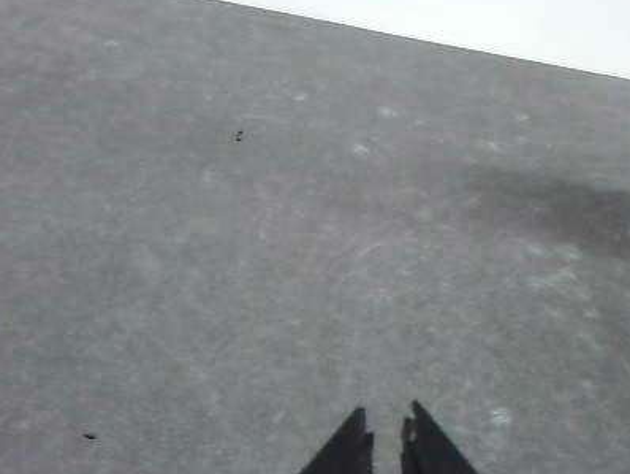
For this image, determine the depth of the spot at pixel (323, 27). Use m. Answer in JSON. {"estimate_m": 0.692}
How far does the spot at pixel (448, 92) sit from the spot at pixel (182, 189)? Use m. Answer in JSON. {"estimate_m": 0.281}
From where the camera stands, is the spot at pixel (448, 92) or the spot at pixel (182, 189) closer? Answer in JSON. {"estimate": "spot at pixel (182, 189)"}
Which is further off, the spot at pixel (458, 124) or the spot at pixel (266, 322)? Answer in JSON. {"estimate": "spot at pixel (458, 124)"}
